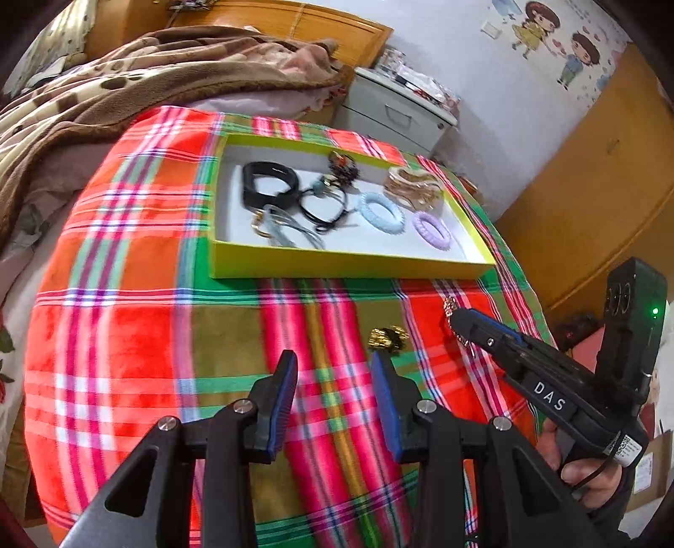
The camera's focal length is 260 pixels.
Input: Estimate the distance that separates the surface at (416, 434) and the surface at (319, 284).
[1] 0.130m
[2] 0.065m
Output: 1
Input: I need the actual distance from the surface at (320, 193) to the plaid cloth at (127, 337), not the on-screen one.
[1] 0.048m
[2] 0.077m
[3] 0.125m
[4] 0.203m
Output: 4
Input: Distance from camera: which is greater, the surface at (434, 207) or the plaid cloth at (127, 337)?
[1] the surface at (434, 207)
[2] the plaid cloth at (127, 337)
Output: 1
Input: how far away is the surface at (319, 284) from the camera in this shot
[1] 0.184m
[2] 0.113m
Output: 1
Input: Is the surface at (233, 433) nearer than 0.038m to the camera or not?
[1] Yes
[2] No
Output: 2
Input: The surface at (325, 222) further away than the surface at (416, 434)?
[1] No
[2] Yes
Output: 2
